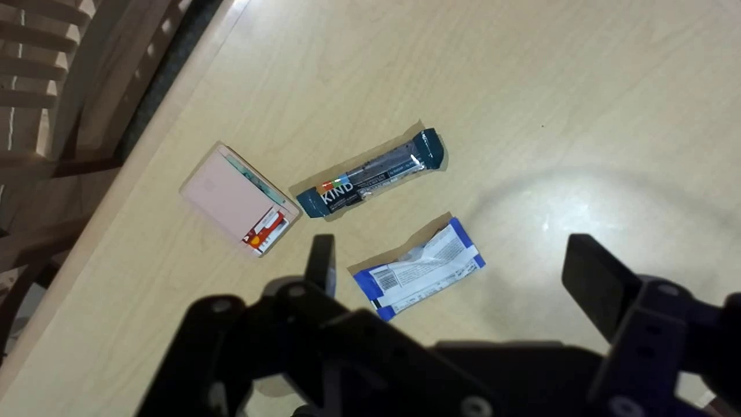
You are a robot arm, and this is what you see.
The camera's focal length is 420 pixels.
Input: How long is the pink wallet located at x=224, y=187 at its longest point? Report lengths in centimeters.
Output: 11.7 centimeters
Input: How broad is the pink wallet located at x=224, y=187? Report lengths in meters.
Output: 0.075 meters
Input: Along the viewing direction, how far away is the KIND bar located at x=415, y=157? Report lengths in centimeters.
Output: 44.7 centimeters
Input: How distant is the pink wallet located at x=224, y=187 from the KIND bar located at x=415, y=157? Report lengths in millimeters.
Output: 209 millimeters
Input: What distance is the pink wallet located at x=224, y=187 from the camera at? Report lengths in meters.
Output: 0.463 meters
